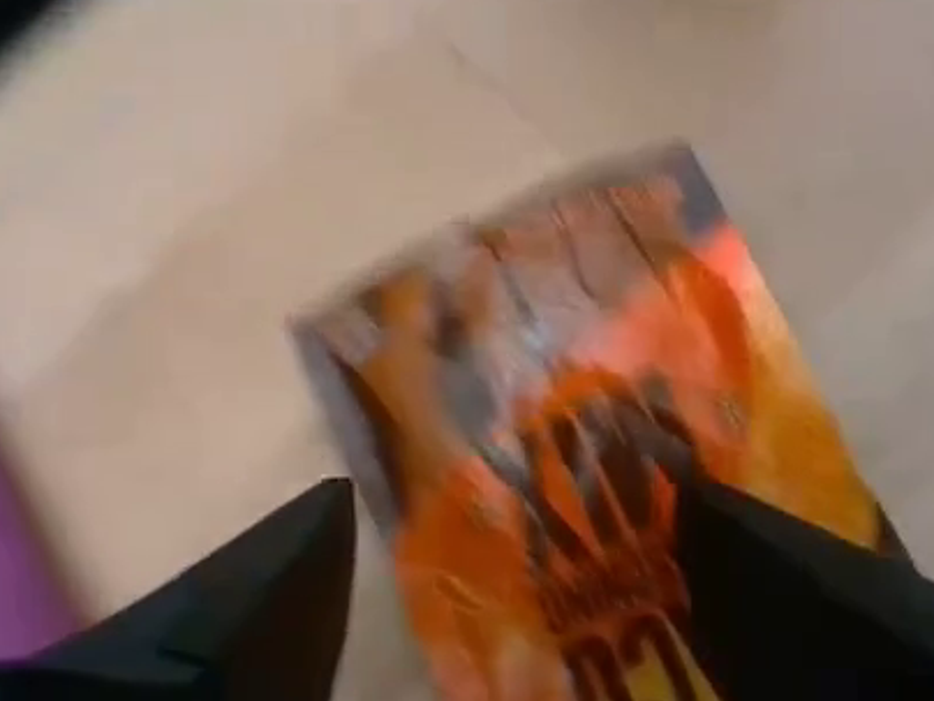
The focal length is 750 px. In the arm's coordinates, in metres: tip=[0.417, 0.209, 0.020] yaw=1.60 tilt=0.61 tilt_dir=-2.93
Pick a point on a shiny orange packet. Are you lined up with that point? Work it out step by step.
Shiny orange packet: at (595, 359)
Spot straight below the gripper: (507, 519)
Offset right in the image ≈ 0.013 m
Offset up in the image ≈ 0.022 m
Image right, in the arm's axes = (cos(yaw), sin(yaw)) = (cos(1.60), sin(1.60)) = (-0.029, 1.000)
Image up, in the arm's axes = (-sin(yaw), cos(yaw)) = (-1.000, -0.029)
Move = offset right · image right + offset up · image up = 0.013 · (-0.029, 1.000) + 0.022 · (-1.000, -0.029) = (-0.022, 0.012) m
Target = tip + move = (0.417, 0.209) + (-0.022, 0.012) = (0.395, 0.221) m
Distance to move = √((-0.022)² + 0.012²) = 0.025 m
Lined up (within 0.02 m)? 0.025 ≥ 0.02, so no
